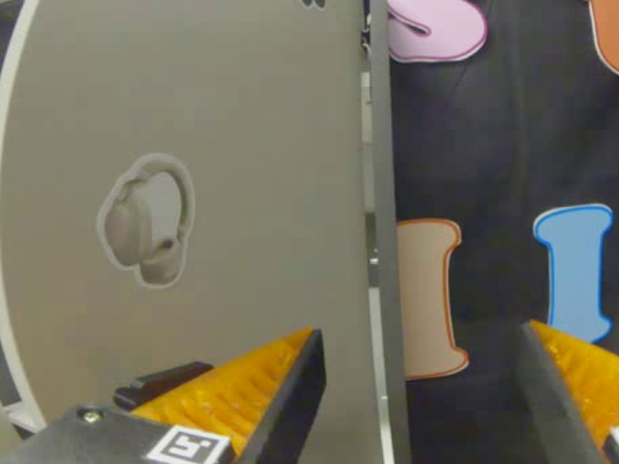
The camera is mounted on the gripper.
The z-distance from the camera to the surface at column 198, row 422 is 9.3cm.
Measured from the camera, the surface at column 581, row 76 is 60.1cm away.
Along the camera's viewing axis, the surface at column 547, row 173 is 62.4cm out.
The camera sees the surface at column 534, row 318 at a depth of 65.3cm.
